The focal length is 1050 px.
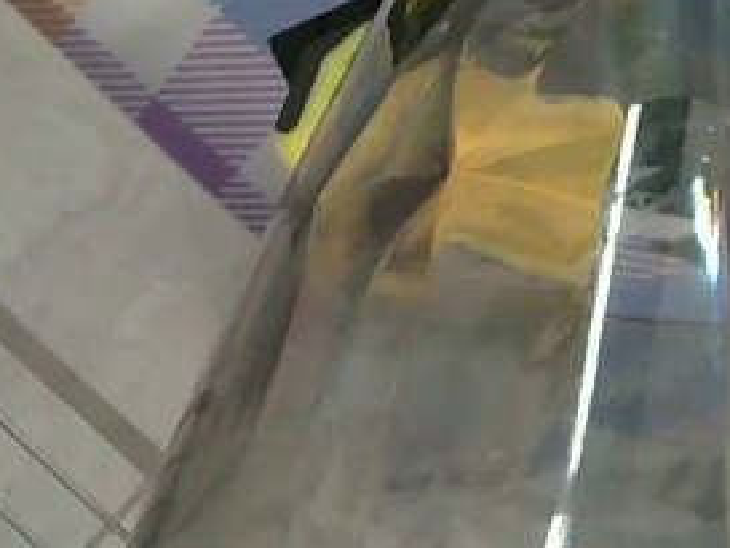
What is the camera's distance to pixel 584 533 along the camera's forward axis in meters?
0.069

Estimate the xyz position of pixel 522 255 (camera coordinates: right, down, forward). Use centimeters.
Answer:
(1.3, -0.2, 8.6)

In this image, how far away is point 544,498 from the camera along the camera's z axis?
0.233 ft

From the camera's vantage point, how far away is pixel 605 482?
72 millimetres

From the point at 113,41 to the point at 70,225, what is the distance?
249 mm

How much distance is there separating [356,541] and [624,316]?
2.7 centimetres

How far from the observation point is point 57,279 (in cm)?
61.4

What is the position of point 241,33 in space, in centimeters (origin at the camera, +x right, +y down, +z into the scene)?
(-9.2, -18.4, 81.5)

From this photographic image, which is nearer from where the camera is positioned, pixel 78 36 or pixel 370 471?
pixel 370 471

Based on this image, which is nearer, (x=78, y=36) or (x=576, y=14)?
(x=576, y=14)

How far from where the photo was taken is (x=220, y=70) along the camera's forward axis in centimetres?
82.8

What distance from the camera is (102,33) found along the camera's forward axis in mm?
851

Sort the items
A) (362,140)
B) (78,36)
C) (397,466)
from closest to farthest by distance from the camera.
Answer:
1. (397,466)
2. (362,140)
3. (78,36)

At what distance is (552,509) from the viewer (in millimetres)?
71

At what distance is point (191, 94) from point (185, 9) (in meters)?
0.066

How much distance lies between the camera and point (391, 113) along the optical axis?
10.8 centimetres

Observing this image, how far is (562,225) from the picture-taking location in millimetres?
88

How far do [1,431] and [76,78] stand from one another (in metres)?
0.330

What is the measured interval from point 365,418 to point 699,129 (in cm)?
4.4

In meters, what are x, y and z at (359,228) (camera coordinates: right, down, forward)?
(0.000, -0.004, 0.096)

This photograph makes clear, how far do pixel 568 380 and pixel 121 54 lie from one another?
32.35 inches

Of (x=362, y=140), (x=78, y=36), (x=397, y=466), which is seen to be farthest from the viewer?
(x=78, y=36)

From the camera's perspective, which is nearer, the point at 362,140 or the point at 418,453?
the point at 418,453
